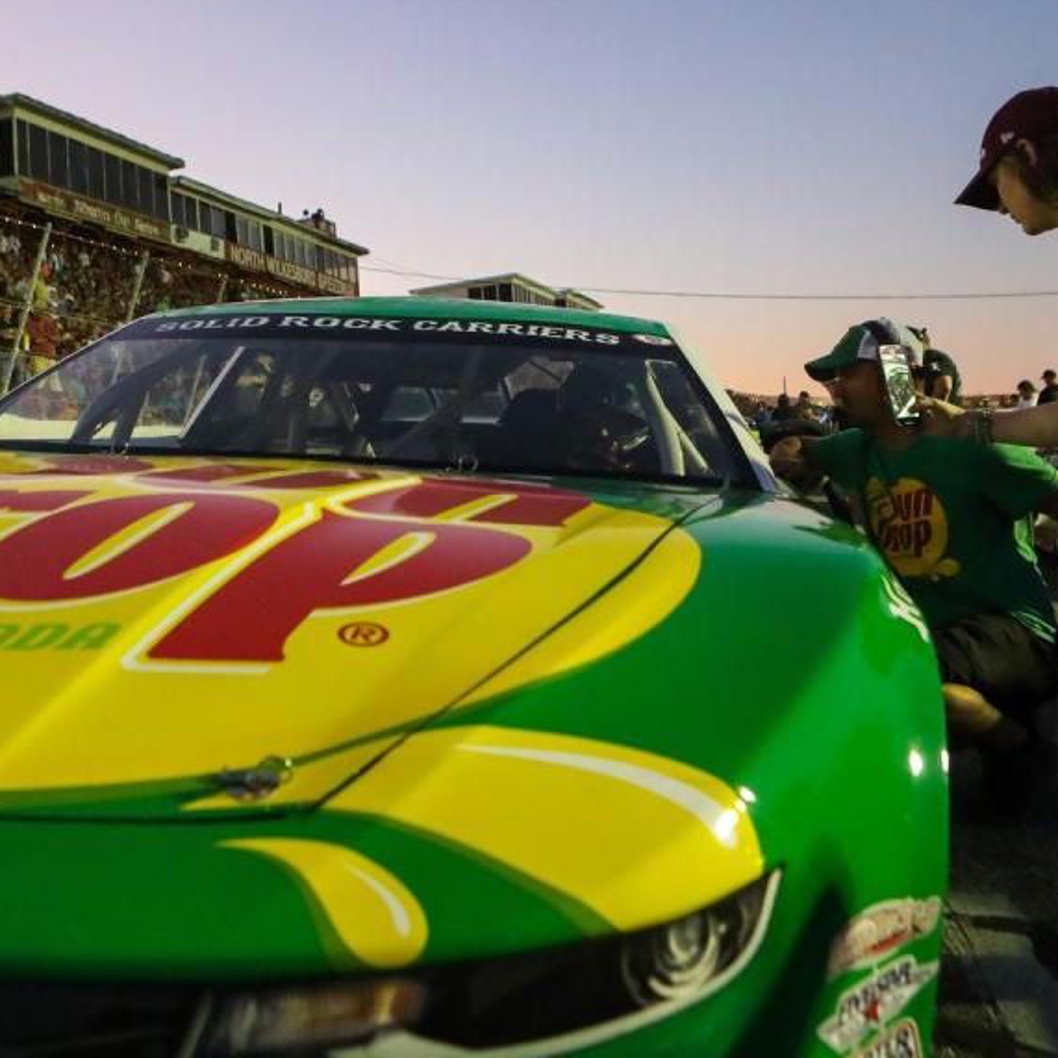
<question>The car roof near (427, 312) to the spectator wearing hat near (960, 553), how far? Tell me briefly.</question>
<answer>Roughly 4.4 feet in a straight line.</answer>
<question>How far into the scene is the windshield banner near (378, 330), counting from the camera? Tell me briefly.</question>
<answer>9.8 feet, roughly.</answer>
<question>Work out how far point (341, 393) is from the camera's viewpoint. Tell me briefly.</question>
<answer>Depth: 9.2 feet.</answer>
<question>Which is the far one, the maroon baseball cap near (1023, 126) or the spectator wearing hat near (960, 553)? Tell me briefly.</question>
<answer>That's the spectator wearing hat.</answer>
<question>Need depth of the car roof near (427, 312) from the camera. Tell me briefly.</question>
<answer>The camera is 10.2 feet from the car roof near (427, 312).</answer>
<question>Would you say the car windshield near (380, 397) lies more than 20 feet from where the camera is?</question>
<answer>no</answer>
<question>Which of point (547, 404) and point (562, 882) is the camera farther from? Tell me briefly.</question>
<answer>Point (547, 404) is further.</answer>
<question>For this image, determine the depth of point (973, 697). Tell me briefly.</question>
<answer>Maybe 10.3 feet.</answer>
